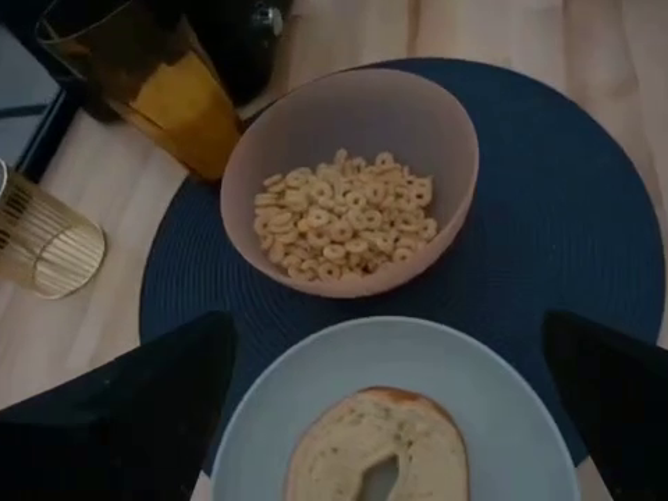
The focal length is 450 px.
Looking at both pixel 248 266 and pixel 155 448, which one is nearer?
pixel 155 448

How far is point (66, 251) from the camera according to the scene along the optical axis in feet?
1.320

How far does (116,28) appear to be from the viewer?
0.271 metres

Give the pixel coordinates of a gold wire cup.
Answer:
[14,228]

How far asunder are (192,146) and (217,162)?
0.028 m

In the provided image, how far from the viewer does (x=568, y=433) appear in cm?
24.2

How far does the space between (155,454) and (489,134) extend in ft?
1.116

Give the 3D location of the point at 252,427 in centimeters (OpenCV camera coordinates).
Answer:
(-4.9, 10.7, 27.3)

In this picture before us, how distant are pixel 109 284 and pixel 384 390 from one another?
266 mm

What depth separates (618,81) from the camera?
1.123 feet

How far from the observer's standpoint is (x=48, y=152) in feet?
1.690

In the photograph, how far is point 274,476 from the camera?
0.852 feet

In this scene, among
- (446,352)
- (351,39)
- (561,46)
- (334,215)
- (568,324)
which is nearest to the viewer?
(568,324)

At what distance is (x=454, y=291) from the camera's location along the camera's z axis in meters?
0.299

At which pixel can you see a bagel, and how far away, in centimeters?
(376, 446), 23.9 centimeters

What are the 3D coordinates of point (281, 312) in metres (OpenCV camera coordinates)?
(-0.037, 0.045, 0.328)

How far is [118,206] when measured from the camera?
43.7 cm

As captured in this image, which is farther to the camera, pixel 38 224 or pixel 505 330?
pixel 38 224

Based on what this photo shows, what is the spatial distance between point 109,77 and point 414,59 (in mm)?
261
